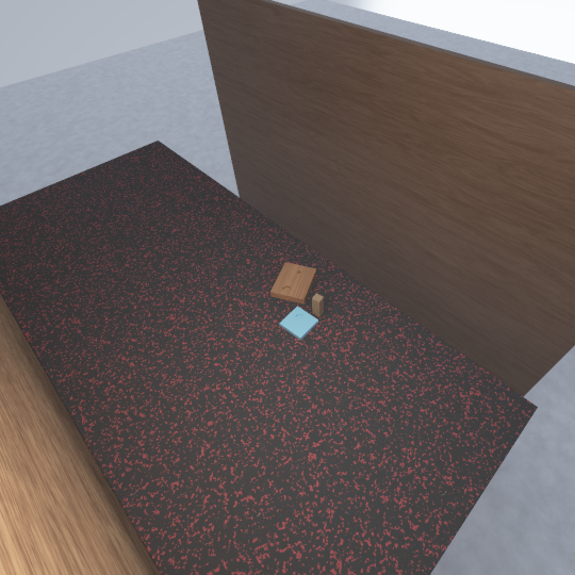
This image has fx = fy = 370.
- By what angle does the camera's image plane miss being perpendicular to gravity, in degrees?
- 40°
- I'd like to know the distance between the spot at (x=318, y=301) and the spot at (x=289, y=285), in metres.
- 0.120 metres
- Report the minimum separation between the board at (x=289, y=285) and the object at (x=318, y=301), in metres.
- 0.033 metres
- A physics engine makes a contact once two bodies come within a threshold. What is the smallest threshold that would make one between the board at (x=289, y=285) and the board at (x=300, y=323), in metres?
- 0.016 metres
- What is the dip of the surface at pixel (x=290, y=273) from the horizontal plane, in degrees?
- 0°
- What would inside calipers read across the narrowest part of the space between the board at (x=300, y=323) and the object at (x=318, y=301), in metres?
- 0.011 metres
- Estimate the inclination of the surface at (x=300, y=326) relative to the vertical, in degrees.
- 89°
